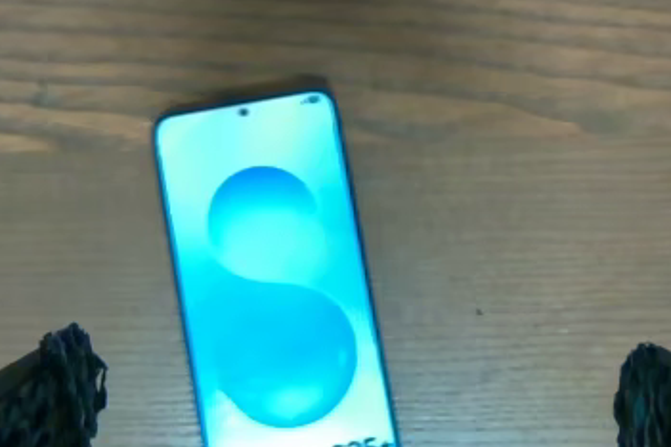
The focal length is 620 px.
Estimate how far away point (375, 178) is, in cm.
25.9
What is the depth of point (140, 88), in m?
0.257
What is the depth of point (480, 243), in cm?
25.9
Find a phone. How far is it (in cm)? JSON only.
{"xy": [249, 149], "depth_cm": 24.7}
